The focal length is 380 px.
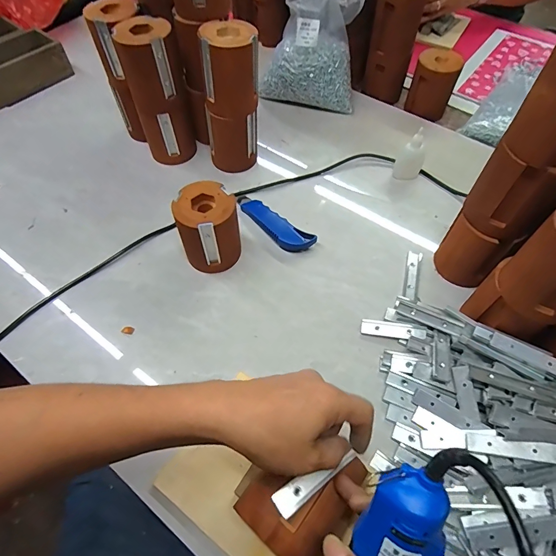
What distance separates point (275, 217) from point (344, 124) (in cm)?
30.2

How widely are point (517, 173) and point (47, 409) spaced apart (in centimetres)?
45.5

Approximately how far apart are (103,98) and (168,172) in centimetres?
28.0

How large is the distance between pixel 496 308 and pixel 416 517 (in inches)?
10.94

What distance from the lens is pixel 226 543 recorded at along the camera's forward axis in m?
0.36

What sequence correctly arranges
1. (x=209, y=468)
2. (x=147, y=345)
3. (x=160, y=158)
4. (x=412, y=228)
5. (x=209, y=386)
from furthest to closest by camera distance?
(x=160, y=158) → (x=412, y=228) → (x=147, y=345) → (x=209, y=468) → (x=209, y=386)

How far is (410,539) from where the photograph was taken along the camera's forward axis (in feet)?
0.73

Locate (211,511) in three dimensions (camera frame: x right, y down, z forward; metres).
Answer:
(-0.065, 0.230, 0.370)

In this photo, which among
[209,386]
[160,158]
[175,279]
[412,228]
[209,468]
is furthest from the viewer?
[160,158]

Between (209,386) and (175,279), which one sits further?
(175,279)

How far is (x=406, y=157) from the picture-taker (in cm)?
60.1

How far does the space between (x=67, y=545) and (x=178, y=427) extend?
0.35m

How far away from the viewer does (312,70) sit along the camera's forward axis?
0.67 meters

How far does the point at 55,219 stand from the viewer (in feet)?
1.94

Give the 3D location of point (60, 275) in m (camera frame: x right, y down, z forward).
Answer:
(-0.306, -0.003, 0.528)

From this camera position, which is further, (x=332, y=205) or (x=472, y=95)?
(x=472, y=95)

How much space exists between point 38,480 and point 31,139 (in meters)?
0.67

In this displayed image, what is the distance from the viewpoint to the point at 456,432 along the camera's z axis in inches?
15.59

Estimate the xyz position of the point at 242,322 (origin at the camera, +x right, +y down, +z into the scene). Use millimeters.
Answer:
(-46, 58, 491)

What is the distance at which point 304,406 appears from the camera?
26.6cm

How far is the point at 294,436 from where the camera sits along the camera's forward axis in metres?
0.26

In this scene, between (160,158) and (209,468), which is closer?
(209,468)

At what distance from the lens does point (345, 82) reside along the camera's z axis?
0.69 metres
